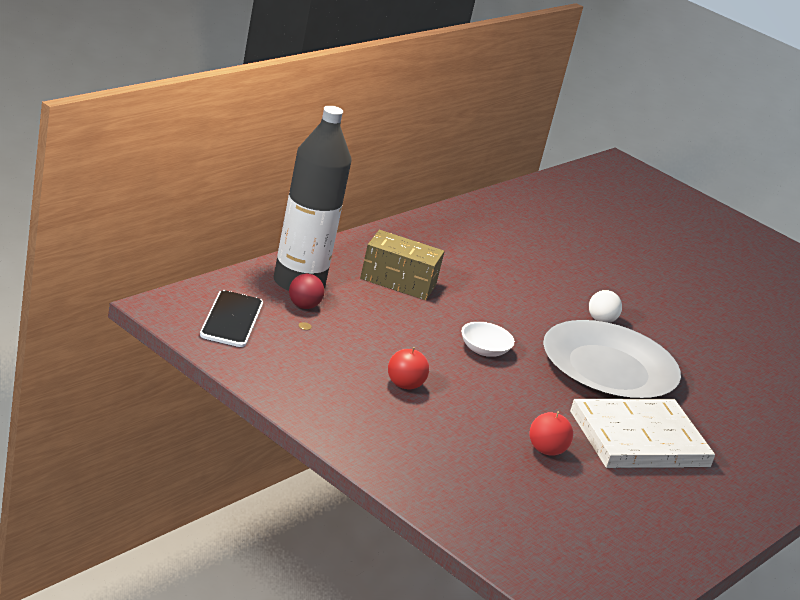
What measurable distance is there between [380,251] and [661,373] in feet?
1.658

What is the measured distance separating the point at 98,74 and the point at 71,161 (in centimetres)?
270.2

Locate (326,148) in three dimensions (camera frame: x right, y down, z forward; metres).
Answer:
(-0.115, -0.237, 2.427)

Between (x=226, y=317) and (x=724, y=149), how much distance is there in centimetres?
357.5

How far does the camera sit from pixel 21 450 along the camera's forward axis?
8.809 ft

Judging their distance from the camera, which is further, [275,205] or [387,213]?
[387,213]

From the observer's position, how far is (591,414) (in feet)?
7.720

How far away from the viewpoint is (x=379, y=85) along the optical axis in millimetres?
2949

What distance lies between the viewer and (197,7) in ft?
18.982

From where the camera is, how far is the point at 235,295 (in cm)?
247.6

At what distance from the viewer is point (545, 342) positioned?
99.23 inches

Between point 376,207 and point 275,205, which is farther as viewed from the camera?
point 376,207

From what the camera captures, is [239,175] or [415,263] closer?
[415,263]

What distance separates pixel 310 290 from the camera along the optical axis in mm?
2466

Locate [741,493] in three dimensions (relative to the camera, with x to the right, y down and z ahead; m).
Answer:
(0.505, 0.286, 2.294)

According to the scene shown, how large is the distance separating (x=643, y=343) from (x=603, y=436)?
0.335 meters

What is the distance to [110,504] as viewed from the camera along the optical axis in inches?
116.01
